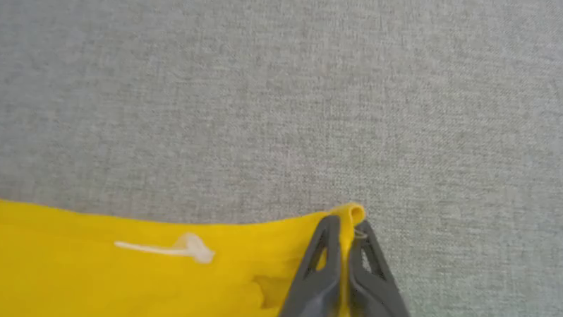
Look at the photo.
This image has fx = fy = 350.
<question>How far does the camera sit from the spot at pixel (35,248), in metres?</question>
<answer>It's about 0.109 m away.</answer>
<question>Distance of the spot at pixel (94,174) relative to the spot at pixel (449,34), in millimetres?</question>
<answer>~138 mm</answer>
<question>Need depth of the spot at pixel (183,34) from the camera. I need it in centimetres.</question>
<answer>Approximately 14.1 cm.</answer>
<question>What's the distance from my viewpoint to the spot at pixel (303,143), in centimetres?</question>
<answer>That's 11.9 cm.</answer>
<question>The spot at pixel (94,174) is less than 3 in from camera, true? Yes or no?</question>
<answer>No.</answer>
